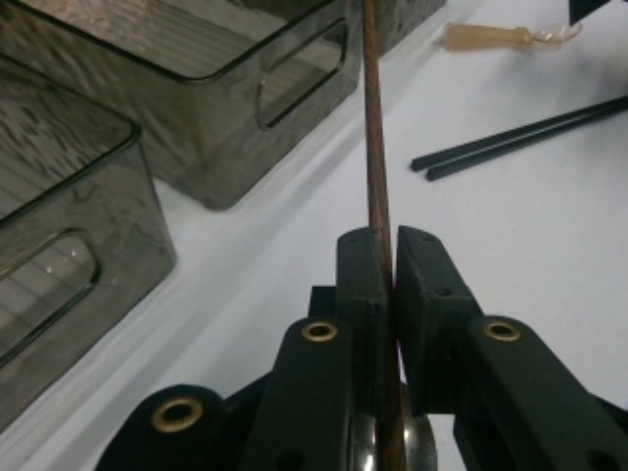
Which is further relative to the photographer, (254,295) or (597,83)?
(597,83)

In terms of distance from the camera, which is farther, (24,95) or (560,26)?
(560,26)

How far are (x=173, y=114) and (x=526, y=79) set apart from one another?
276 millimetres

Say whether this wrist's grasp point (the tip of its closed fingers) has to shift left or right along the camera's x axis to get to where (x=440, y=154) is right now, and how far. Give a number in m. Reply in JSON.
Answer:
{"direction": "right", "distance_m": 0.059}

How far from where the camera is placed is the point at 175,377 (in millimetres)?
172

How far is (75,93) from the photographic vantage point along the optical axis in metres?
0.16

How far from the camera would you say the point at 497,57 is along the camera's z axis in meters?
0.34

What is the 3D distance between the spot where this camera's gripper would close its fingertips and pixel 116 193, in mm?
94

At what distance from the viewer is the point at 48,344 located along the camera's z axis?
154 millimetres

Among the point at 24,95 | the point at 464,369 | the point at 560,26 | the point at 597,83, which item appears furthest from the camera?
the point at 560,26

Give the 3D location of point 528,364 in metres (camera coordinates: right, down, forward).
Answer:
(0.031, 0.019, 0.059)

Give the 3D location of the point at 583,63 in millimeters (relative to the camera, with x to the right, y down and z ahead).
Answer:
(230, -147, 344)

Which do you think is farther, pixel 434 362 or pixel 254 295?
pixel 254 295

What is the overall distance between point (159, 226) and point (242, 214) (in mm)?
52

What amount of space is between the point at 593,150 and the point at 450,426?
221 mm

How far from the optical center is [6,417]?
15.5 centimetres

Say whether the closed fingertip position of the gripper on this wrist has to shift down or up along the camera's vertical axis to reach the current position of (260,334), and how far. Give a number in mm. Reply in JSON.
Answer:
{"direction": "down", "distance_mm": 35}

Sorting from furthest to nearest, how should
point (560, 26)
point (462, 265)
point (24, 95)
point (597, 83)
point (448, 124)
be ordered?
point (560, 26), point (597, 83), point (448, 124), point (462, 265), point (24, 95)

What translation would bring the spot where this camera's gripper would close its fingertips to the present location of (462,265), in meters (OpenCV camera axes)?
(0.057, 0.008, 0.098)

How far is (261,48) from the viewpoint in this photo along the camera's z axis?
0.18m

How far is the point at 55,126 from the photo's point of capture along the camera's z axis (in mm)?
184

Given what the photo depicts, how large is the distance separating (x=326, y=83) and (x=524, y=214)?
0.14 m

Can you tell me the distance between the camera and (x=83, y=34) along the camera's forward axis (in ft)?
0.60

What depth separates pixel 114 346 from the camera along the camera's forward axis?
178 millimetres

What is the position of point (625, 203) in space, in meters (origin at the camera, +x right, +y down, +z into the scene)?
(0.191, -0.020, 0.246)

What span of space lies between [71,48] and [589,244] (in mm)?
274

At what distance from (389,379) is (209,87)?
133 millimetres
